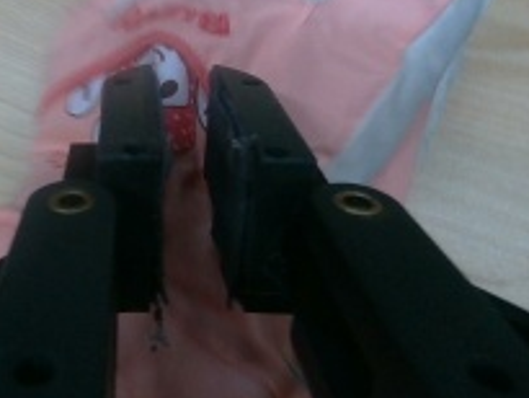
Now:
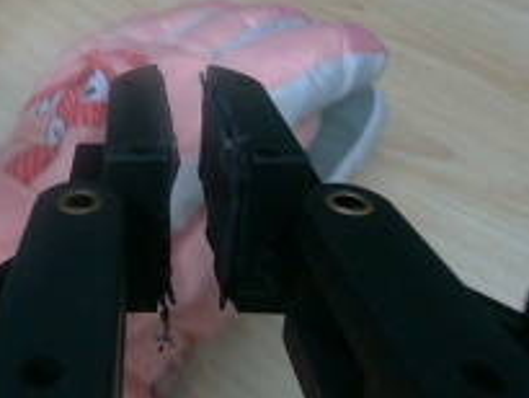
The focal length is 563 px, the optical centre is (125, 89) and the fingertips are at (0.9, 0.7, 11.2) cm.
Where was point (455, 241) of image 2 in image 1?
out of view
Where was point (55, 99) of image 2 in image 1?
[94, 90]
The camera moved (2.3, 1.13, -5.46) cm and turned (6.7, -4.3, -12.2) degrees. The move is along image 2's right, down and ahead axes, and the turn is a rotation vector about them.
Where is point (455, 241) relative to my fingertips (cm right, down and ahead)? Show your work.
Match in image 1: out of view, so can't triangulate
Estimated depth ~ 22.8 cm
Right of the camera = (x - centre x) * depth / focal length = (455 - 125) * 22.8 / 563 = 13.4 cm
Down from the camera = (y - centre y) * depth / focal length = (241 - 89) * 22.8 / 563 = 6.2 cm
Offset = (right, down, depth) - fingertips = (13.4, 6.2, 22.8) - (0.9, 0.7, 11.2) = (12.5, 5.5, 11.6) cm
Between the fingers? no
